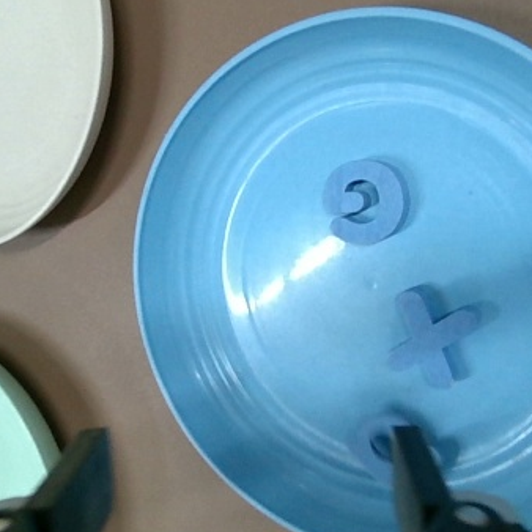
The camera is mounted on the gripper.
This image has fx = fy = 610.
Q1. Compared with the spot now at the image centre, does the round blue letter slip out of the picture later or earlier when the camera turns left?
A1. earlier

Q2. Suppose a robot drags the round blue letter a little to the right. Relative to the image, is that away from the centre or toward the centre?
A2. away from the centre

